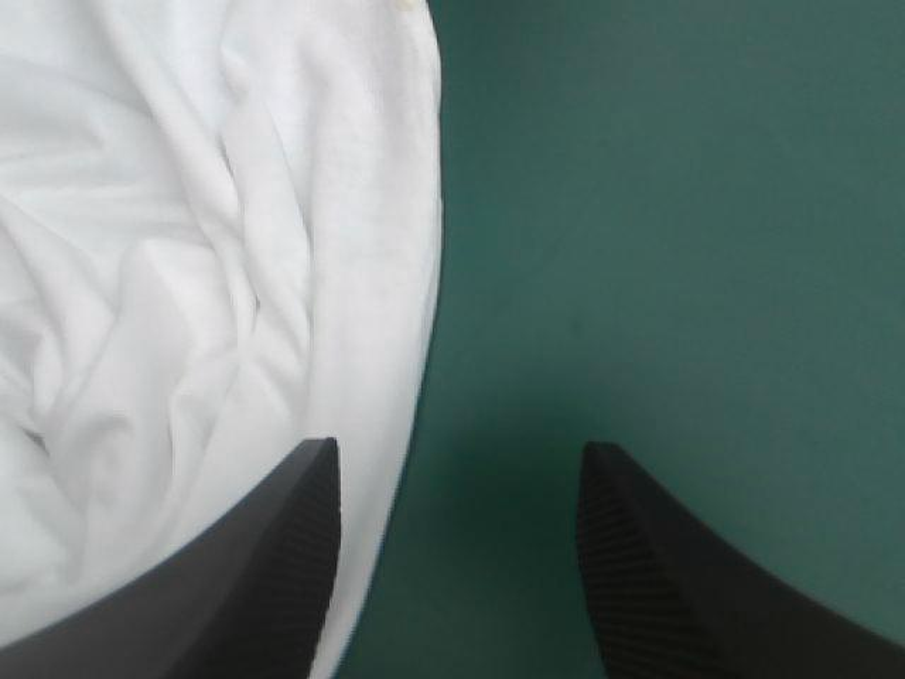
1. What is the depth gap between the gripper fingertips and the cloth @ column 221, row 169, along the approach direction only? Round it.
approx. 12 cm
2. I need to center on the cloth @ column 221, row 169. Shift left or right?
left
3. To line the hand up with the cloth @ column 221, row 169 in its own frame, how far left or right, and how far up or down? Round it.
7 cm to the left and 4 cm up
